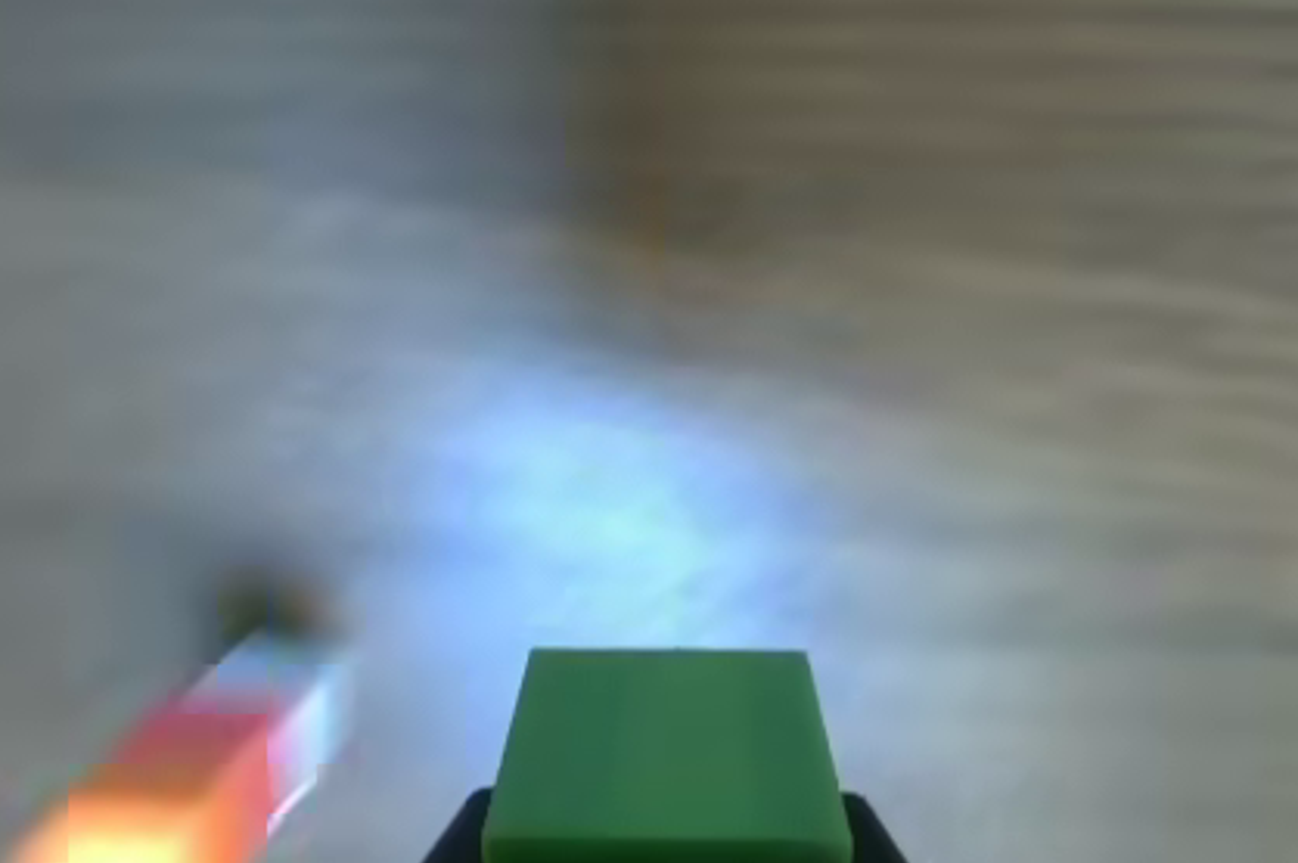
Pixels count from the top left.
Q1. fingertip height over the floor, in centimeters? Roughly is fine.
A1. 14

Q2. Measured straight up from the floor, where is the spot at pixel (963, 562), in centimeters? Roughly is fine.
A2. 0

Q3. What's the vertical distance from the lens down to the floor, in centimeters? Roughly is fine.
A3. 23

